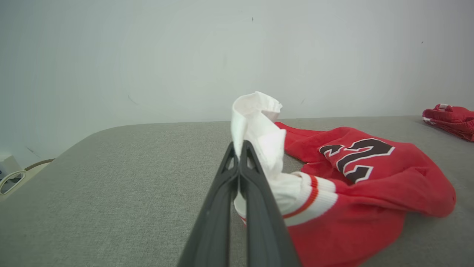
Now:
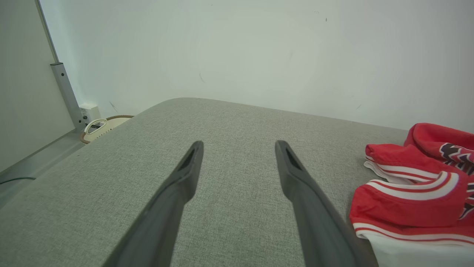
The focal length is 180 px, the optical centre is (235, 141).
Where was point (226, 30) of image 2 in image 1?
[146, 44]
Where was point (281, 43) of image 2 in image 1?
[211, 51]
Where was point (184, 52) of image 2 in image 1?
[104, 75]
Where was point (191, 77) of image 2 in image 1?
[119, 102]
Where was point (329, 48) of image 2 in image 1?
[260, 49]
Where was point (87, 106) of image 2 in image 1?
[1, 157]
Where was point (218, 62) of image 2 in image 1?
[146, 81]
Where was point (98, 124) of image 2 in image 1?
[19, 177]
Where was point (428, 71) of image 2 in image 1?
[355, 57]
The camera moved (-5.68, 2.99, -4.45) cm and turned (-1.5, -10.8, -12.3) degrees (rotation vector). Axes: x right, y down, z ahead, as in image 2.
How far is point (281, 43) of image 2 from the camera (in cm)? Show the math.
Same point in image 1: (211, 51)
Lens distortion: small
Corrected for the turn = (211, 51) rotated by (1.5, 10.8, 12.3) degrees = (265, 45)
Disparity in x = 265 − 281 = -16 px
Pixels from centre = 265 − 235 = 30 px
Depth = (focal length × move right − pixels from centre × move ahead) / disparity = (180 × (-5.68) − 30 × (-4.45)) / (-16) = (-1022.4 − (-133.5)) / (-16) = -888.9 / (-16) = 55.6 cm
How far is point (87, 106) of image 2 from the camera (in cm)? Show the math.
Same point in image 1: (1, 157)
Lens distortion: too large to triangulate
Depth ≈ 77.9 cm
